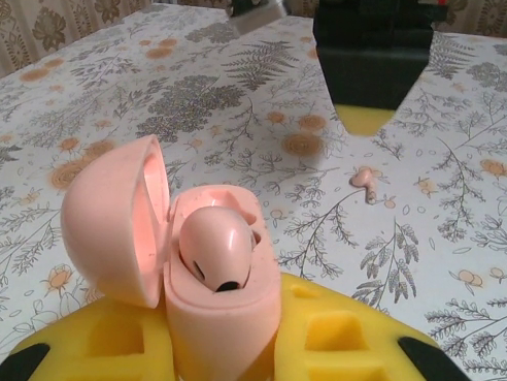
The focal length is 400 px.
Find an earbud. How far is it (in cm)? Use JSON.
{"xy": [217, 243], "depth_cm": 6.6}
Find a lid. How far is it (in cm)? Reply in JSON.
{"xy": [114, 210], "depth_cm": 6.1}
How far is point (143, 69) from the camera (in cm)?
56.2
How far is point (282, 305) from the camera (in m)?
0.072
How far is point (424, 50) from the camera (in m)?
0.214
